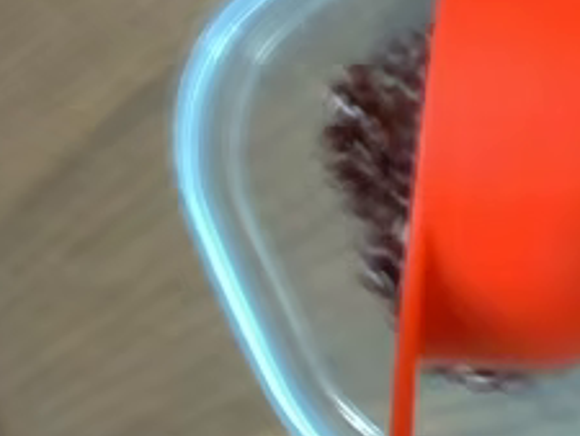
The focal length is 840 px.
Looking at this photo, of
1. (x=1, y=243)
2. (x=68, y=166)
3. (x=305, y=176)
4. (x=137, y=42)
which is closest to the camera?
(x=305, y=176)

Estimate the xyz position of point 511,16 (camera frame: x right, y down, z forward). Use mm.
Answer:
(26, -24, 97)

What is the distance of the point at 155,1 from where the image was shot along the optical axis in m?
0.267

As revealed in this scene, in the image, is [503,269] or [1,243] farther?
[1,243]

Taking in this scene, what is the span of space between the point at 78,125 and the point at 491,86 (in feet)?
0.698

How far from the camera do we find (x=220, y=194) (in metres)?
0.176

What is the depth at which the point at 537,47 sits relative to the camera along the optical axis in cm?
9.6

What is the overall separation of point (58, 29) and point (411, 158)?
14.7 centimetres

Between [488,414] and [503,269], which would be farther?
[488,414]

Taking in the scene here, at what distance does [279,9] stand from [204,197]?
4.0 centimetres

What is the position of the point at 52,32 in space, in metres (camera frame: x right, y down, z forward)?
(-0.075, -0.060, 0.289)

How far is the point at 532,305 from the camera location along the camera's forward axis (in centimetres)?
10.1

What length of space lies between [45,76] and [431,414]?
6.62 inches

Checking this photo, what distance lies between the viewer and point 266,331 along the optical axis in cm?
17.4

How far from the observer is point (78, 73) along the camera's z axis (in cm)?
28.6

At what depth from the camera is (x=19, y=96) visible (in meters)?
0.300

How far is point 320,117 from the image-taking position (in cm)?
20.2

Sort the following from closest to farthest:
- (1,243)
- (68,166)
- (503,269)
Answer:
(503,269) < (68,166) < (1,243)

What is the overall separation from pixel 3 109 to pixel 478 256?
0.790 feet

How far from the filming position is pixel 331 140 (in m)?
0.203

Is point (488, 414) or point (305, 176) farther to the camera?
point (305, 176)

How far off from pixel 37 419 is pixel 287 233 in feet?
0.421

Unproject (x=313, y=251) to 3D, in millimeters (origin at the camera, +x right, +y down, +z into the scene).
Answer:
(8, 10, 250)
